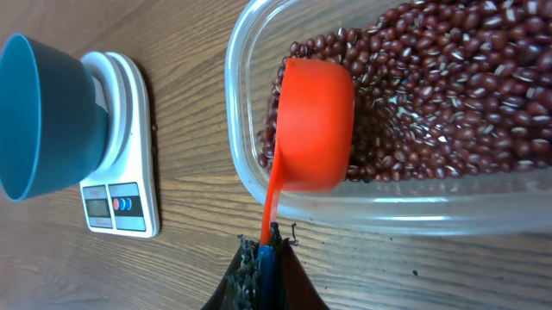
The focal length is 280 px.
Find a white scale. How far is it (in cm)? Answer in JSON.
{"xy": [117, 189], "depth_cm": 32.2}
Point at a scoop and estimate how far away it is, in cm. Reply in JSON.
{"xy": [316, 94], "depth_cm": 11.3}
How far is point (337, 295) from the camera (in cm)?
19.1
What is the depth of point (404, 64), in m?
0.144
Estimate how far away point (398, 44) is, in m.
0.144
